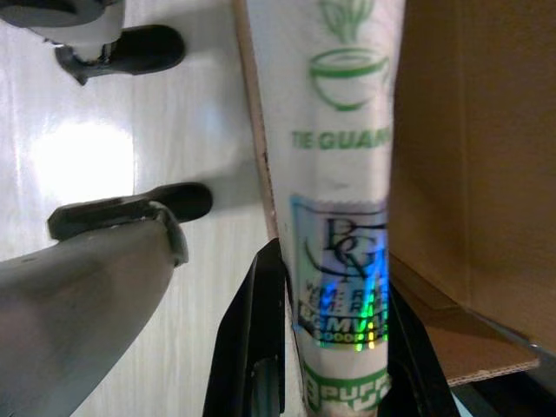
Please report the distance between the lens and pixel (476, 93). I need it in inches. That's 11.9 inches.
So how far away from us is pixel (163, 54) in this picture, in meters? Around 0.541 meters.
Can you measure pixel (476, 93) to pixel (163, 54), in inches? Somewhere around 17.5 inches.
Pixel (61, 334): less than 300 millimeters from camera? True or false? true
